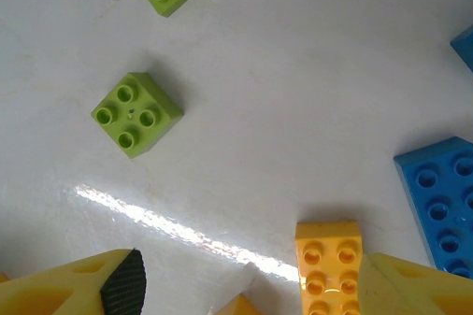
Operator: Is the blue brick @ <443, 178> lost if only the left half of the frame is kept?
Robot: yes
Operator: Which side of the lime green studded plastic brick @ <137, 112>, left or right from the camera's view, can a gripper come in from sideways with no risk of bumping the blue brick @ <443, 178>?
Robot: left
